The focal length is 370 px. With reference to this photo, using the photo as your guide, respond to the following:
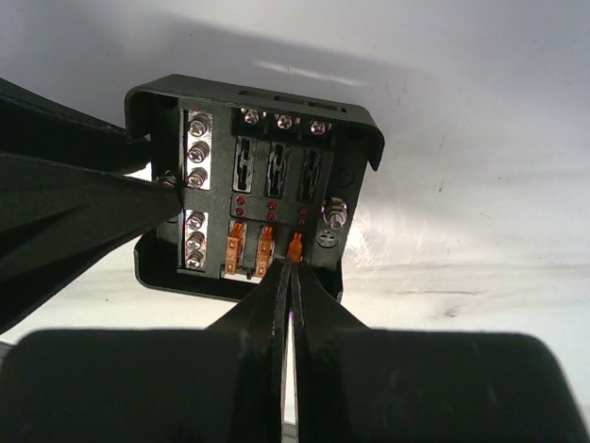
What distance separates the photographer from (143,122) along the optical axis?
5.08 inches

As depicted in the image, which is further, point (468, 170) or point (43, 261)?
point (468, 170)

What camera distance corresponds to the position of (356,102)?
0.146m

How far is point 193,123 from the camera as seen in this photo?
12.8 centimetres

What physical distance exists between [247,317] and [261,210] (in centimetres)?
6.4

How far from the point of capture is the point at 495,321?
0.200m

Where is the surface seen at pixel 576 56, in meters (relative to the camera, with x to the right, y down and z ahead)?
(0.103, -0.060, 0.134)

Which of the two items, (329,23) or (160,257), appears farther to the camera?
(160,257)

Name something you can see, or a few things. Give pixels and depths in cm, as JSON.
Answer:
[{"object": "fuse box", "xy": [257, 116], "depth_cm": 12.7}]

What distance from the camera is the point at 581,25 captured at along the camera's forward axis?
0.129m

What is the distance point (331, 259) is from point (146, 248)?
79 millimetres

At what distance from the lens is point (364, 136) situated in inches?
5.20

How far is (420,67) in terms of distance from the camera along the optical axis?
13.8 centimetres

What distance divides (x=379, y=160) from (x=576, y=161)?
0.094 metres

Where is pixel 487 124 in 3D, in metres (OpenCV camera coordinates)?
(0.077, -0.039, 0.147)

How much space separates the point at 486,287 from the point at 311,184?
0.115m

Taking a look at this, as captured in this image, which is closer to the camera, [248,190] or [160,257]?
[248,190]

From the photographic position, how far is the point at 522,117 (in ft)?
0.476
